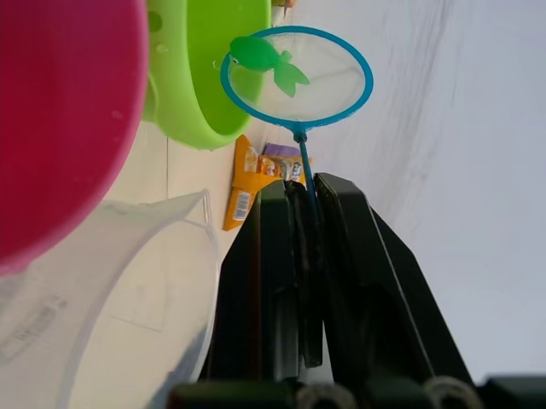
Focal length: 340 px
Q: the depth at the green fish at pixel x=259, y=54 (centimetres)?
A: 16.8
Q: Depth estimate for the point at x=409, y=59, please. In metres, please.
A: 0.616
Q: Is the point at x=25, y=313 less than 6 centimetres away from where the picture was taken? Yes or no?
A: No
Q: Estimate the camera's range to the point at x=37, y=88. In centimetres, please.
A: 11.7
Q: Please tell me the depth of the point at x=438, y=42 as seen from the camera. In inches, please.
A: 24.1
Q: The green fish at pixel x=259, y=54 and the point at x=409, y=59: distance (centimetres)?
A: 55.3
